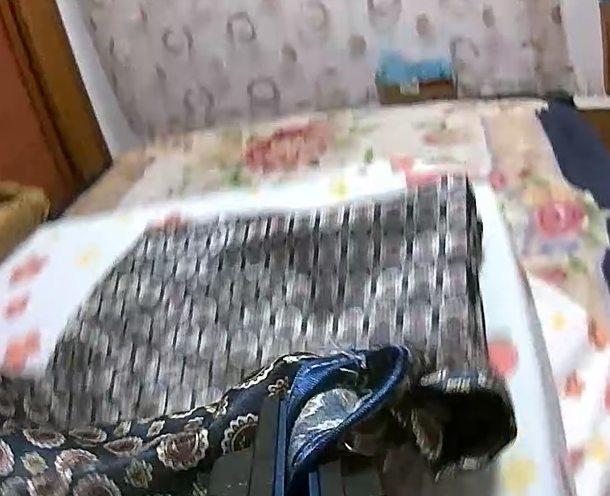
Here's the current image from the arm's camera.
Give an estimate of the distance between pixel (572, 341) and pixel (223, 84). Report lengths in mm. about 1973 mm
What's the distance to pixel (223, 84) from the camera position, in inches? about 86.7 in
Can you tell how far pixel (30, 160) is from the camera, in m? about 1.305 m
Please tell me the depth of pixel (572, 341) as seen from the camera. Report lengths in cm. about 57.2 cm
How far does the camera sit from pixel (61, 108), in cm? about 142.9 cm
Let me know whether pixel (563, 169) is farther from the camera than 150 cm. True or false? false
